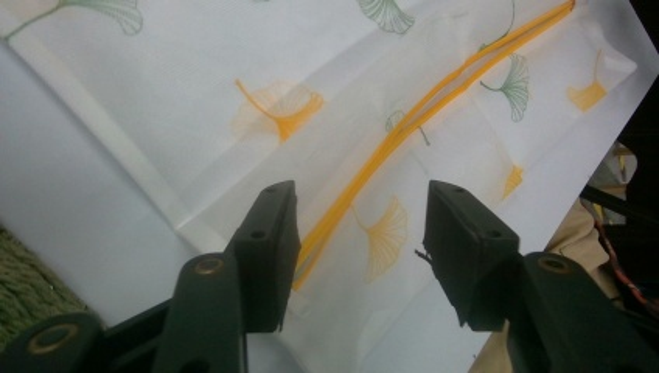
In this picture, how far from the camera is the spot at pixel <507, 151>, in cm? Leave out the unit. 26.4
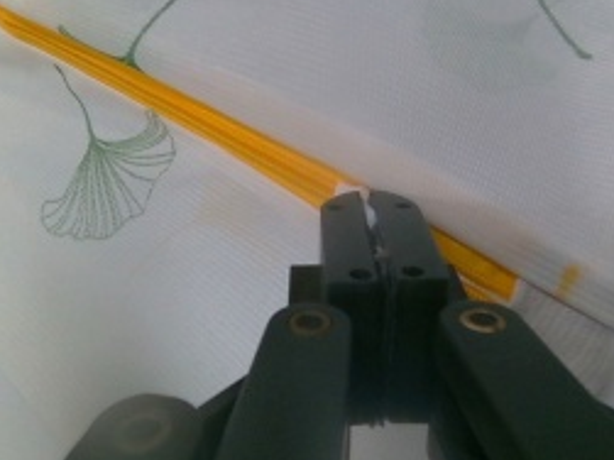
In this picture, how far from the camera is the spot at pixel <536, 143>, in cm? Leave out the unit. 10.9
